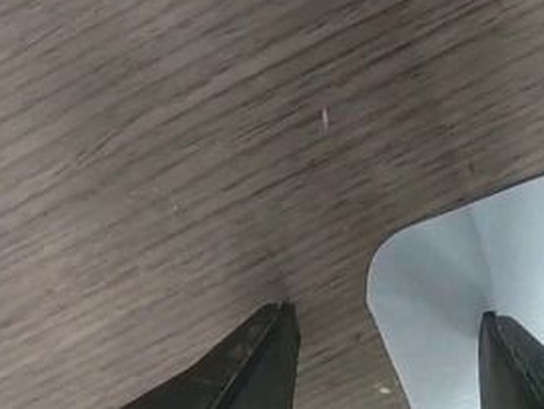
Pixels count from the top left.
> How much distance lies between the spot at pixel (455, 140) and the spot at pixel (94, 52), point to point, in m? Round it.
0.06 metres
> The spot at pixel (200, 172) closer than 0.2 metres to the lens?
yes
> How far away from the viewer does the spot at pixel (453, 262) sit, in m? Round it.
0.15 metres
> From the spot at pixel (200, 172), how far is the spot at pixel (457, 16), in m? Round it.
0.05 metres
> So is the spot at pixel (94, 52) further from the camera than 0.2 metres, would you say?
no
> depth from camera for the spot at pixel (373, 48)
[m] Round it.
0.14 metres
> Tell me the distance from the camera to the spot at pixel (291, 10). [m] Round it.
0.14 metres
